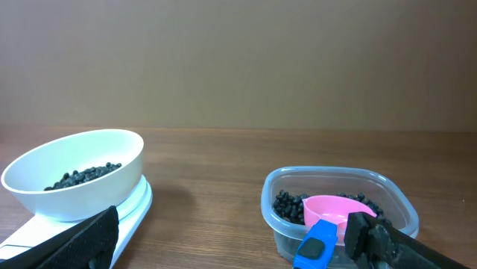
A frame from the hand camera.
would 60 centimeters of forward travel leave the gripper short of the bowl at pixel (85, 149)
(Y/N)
N
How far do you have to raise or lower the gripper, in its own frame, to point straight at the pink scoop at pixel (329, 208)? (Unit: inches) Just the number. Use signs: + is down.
5.3
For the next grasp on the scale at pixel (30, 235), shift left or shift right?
left
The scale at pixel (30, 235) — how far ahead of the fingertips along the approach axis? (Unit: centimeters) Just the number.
15.1
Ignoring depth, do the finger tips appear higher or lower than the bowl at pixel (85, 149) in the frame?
lower
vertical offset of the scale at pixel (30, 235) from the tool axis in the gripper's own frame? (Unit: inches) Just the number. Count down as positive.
6.9
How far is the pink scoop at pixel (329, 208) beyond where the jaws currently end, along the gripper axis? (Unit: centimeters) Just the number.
16.2
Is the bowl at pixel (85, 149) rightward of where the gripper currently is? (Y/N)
N
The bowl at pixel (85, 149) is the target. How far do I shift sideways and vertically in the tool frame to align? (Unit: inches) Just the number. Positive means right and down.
(-9.9, 4.6)
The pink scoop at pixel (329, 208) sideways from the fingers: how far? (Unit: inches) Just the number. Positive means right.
4.5
